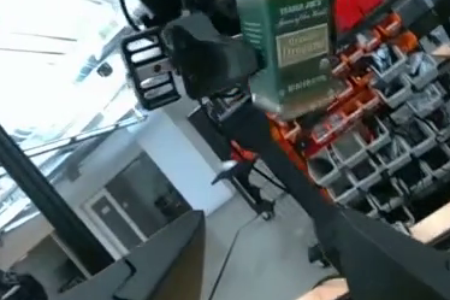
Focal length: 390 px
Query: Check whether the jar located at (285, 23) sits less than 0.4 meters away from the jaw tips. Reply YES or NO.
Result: YES
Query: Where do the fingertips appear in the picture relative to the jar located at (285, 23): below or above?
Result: below
